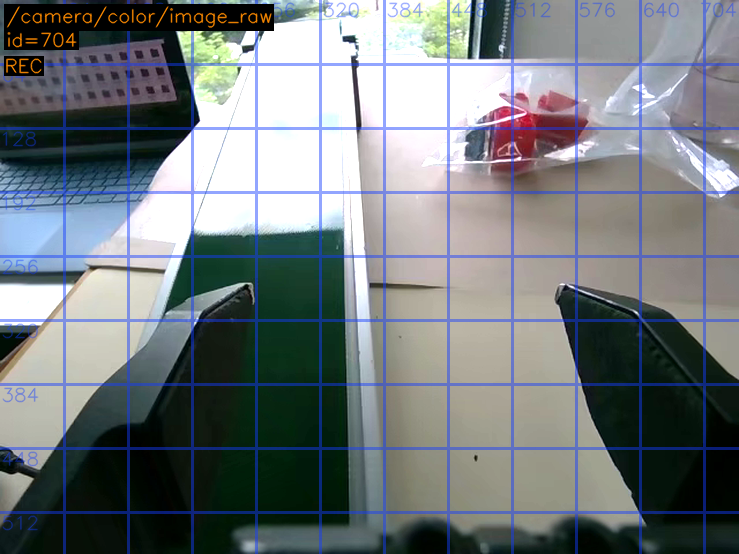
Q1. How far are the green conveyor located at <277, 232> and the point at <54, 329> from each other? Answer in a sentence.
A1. A string stretched from the green conveyor located at <277, 232> to the point at <54, 329> would measure 6.1 inches.

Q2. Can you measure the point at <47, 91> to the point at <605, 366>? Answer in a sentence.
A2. Measured point to point, the point at <47, 91> and the point at <605, 366> are 27.3 inches apart.

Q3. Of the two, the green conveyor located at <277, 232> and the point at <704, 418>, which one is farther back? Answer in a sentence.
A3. Depth comparison of the green conveyor located at <277, 232> and the point at <704, 418>: the farther is the green conveyor located at <277, 232>.

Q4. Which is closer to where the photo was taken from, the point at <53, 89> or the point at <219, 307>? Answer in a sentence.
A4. Out of the point at <53, 89> and the point at <219, 307>, closest to the camera is the point at <219, 307>.

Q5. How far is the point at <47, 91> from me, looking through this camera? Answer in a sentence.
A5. From where the picture was taken, the point at <47, 91> is about 21.8 inches away.

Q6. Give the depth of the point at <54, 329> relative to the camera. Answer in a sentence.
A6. In camera coordinates, the point at <54, 329> has a depth of 10.4 inches.

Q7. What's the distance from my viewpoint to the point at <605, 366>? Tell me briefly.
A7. The point at <605, 366> is at a depth of 3.3 inches.

